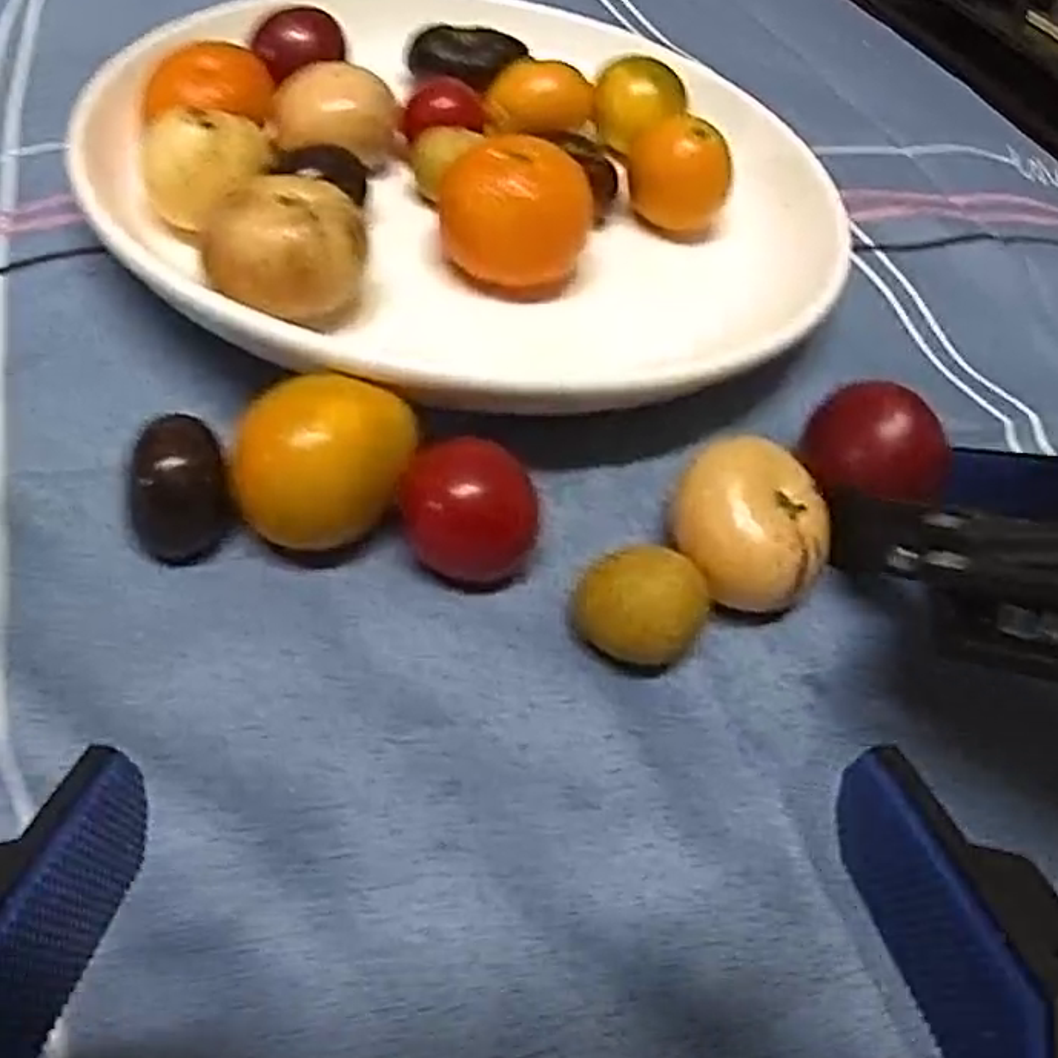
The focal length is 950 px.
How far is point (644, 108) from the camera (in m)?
0.32
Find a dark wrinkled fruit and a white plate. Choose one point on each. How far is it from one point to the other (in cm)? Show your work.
Dark wrinkled fruit: pixel (177, 464), depth ~ 19.3 cm
White plate: pixel (654, 318), depth ~ 28.0 cm
Difference across the image ~ 12.6 cm
Depth difference = 28.0 - 19.3 = 8.7 cm
Straight-line distance = sqrt(difference across the image**2 + depth difference**2) = sqrt(12.6**2 + 8.7**2) = 15.3 cm
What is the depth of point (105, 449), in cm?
22.2
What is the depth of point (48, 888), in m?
0.09
